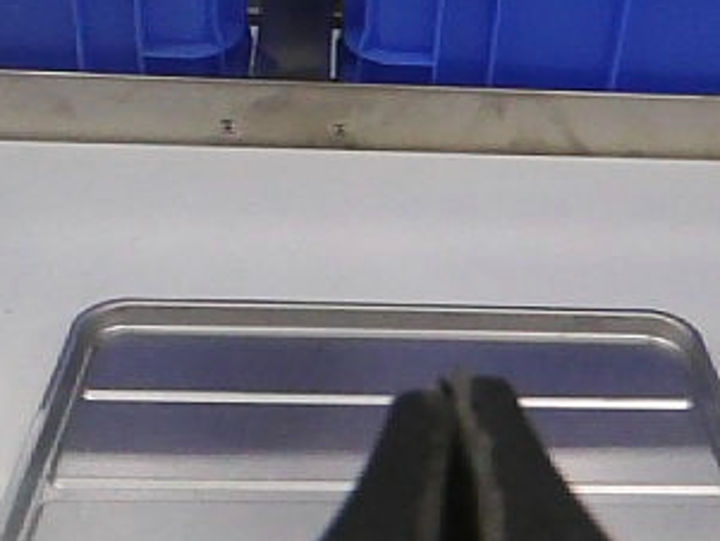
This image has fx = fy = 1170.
the silver-grey ridged tray located at (249,439) to the spot at pixel (687,123) dist = 12 inches
measured distance the spot at pixel (125,453) to the spot at pixel (46,475) = 1 inch
estimated depth of the silver-grey ridged tray located at (249,439) = 16 inches
viewer distance to the spot at pixel (295,441) = 16 inches
estimated 3D distance, the spot at pixel (362,39) to the spot at pixel (295,441) = 10 inches
viewer distance to the spot at pixel (125,453) = 16 inches
the spot at pixel (46,475) camera distance = 15 inches
